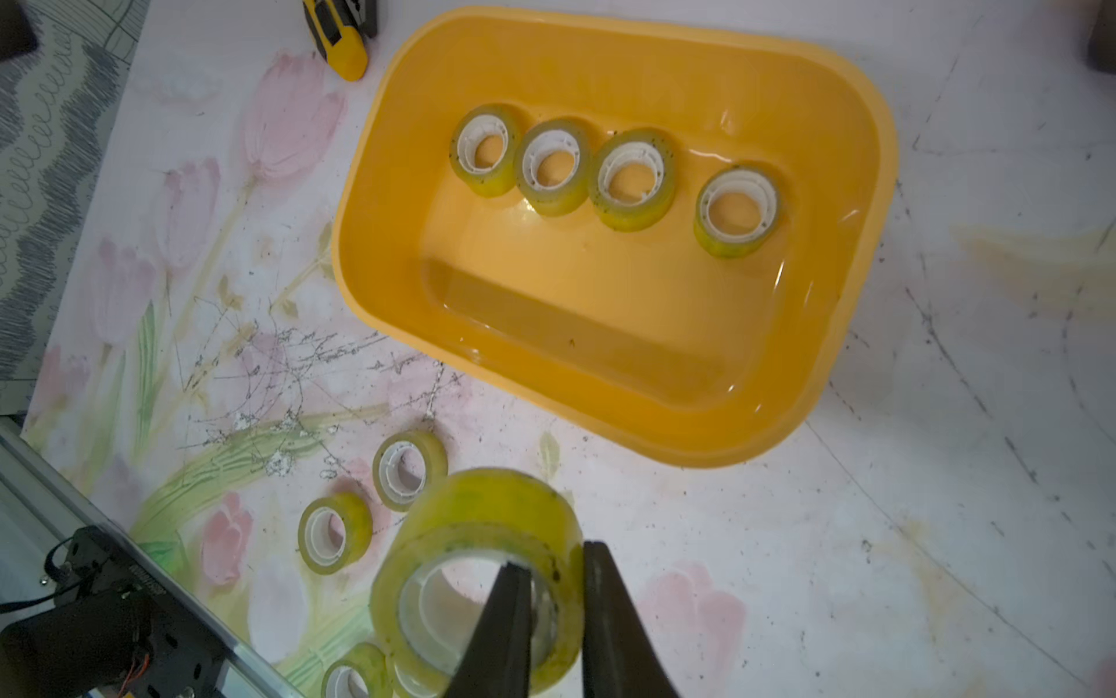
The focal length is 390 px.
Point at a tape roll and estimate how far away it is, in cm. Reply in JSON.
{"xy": [416, 444], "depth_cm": 24.5}
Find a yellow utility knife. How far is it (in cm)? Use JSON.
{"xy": [335, 32], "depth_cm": 29.6}
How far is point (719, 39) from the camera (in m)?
0.162
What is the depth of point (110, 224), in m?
0.396
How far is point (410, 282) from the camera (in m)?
0.257
